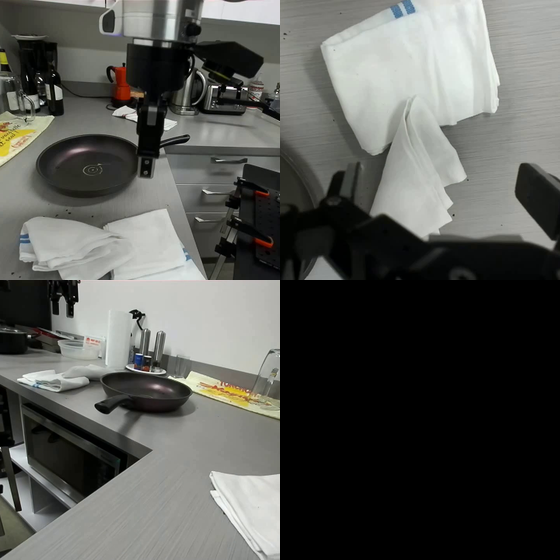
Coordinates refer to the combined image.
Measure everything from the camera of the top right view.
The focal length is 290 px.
Q: Report the depth value at the folded white cloth @ (380, 74).
1) 15.2 centimetres
2) 33.3 centimetres
A: 2)
Q: What is the depth value of the crumpled white cloth @ (411, 182)?
1) 36.2 centimetres
2) 24.2 centimetres
3) 54.0 centimetres
A: 1)
Q: Could you figure out which of the spot at pixel (446, 44) and the spot at pixel (511, 209) is farther away?
1) the spot at pixel (446, 44)
2) the spot at pixel (511, 209)
A: 2)
Q: Estimate depth: the spot at pixel (346, 70).
1) 31.9 centimetres
2) 116.4 centimetres
3) 60.9 centimetres
4) 222.5 centimetres
A: 1)
Q: So how far away from us is the spot at pixel (412, 16) in this picture?
1) 59.2 centimetres
2) 9.3 centimetres
3) 32.0 centimetres
4) 17.2 centimetres
A: 3)
Q: Can you tell how much farther the camera is from the spot at pixel (485, 211) than from the spot at pixel (444, 100)?
1) 14.8 centimetres
2) 23.9 centimetres
3) 9.2 centimetres
4) 5.7 centimetres
A: 3)
Q: Not the pixel distance, the real one: how far is the crumpled white cloth @ (411, 182) from the folded white cloth @ (380, 74)?
1) 26.1 centimetres
2) 13.9 centimetres
A: 2)
